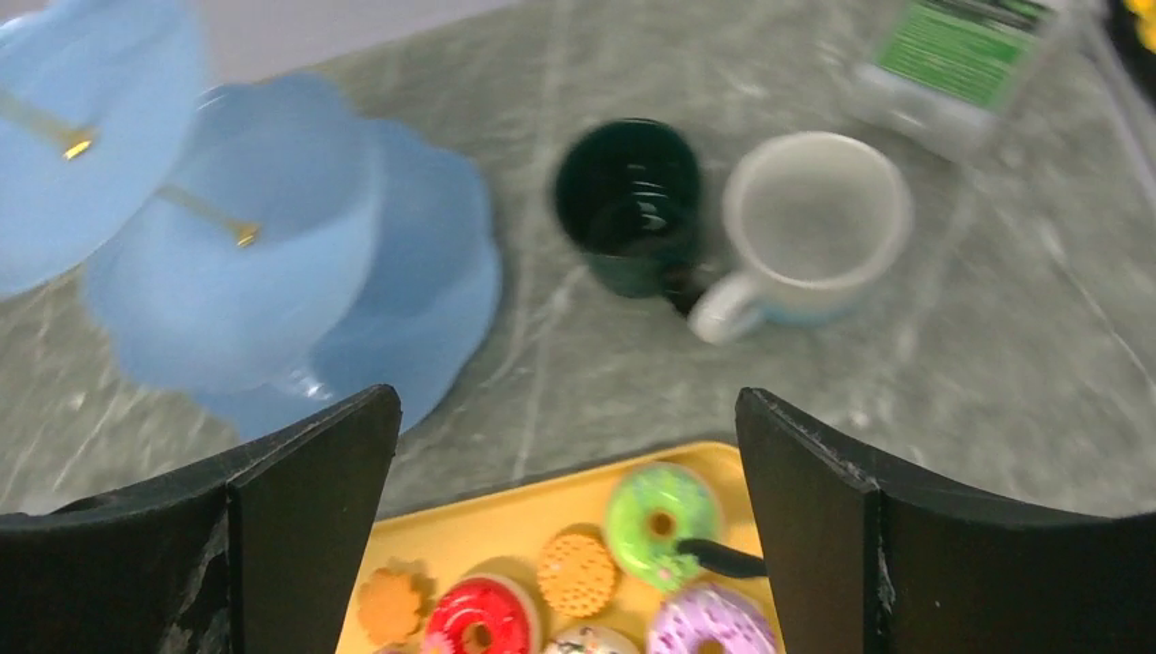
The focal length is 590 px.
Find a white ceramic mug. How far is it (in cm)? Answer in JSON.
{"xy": [817, 198], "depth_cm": 33.9}
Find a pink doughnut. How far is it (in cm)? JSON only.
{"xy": [708, 613], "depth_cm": 31.2}
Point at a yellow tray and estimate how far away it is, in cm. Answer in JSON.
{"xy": [483, 534], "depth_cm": 37.7}
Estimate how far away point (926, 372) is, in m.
0.353
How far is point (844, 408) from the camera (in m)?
0.358
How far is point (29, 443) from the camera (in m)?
0.478
